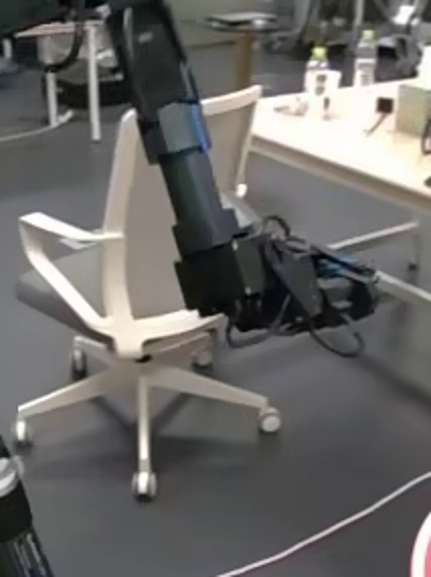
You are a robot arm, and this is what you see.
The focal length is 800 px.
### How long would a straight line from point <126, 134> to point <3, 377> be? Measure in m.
approx. 1.08 metres

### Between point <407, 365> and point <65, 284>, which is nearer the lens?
point <65, 284>

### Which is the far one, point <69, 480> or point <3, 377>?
point <3, 377>

